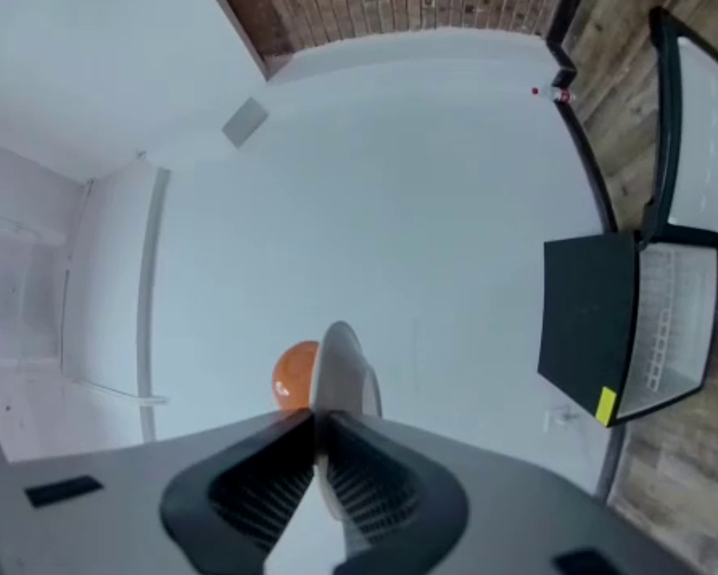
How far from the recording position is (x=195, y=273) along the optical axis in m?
0.917

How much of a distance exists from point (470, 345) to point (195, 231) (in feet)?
3.969

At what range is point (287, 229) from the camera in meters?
0.889

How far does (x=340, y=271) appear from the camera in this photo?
84.0cm

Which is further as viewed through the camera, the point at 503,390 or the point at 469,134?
the point at 469,134

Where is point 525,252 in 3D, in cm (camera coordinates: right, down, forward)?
(57.9, -12.1, 77.3)

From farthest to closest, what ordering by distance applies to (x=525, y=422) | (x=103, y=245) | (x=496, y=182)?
(x=103, y=245), (x=496, y=182), (x=525, y=422)

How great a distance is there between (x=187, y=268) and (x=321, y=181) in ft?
2.310

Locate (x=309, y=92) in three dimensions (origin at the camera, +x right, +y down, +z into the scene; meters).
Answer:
(-0.194, -0.866, 0.894)

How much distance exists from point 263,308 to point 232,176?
2.110ft

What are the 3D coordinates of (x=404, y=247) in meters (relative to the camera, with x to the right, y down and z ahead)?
(0.157, -0.136, 0.825)

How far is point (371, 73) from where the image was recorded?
32.36 inches

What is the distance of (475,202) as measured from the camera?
81.6 cm

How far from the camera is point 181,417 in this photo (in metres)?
0.829

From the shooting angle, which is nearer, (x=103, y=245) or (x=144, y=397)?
(x=144, y=397)

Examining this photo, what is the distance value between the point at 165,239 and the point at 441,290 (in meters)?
1.267

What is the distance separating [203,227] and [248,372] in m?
0.673

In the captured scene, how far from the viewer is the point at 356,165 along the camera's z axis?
0.891 meters

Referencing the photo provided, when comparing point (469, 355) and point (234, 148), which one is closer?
point (469, 355)

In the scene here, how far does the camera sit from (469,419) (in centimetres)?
72.5

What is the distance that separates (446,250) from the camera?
0.807 meters

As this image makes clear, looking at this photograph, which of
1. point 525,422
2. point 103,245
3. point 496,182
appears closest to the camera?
point 525,422

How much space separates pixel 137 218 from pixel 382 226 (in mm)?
1255
